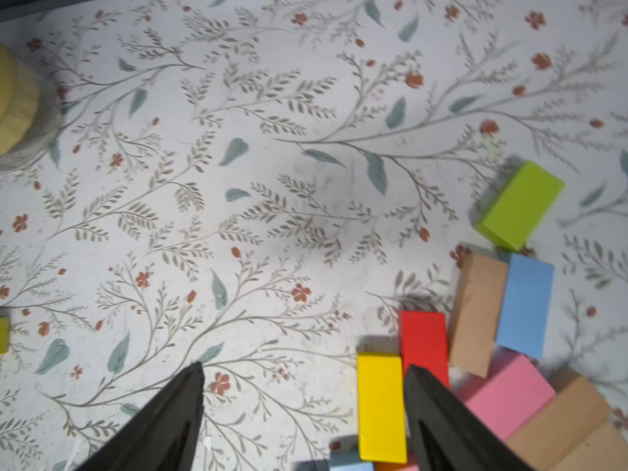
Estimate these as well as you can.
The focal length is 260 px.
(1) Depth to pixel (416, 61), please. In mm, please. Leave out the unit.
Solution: 240
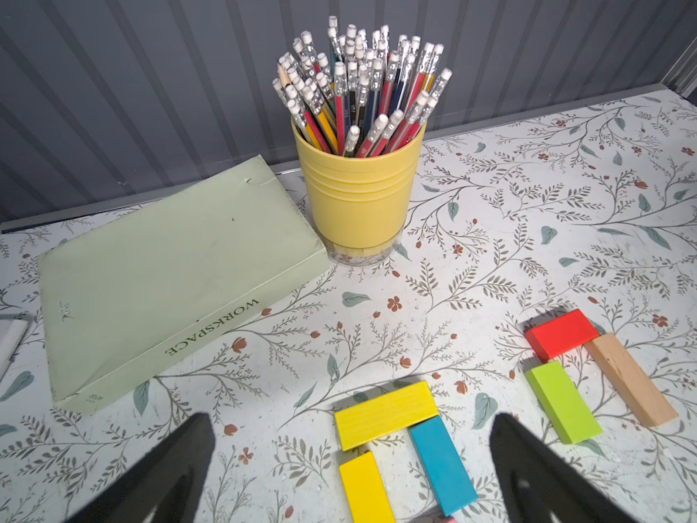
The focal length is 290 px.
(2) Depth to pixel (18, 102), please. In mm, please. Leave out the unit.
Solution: 337
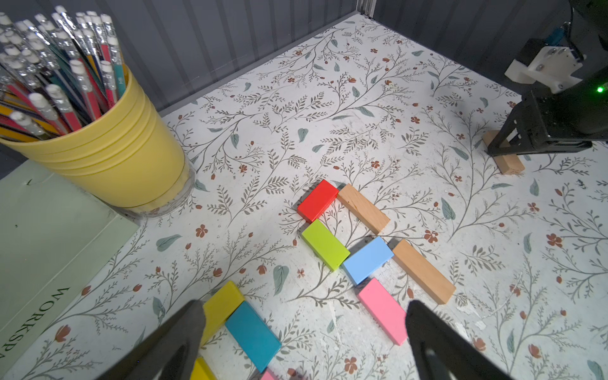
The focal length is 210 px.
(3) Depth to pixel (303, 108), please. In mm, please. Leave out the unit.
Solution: 409
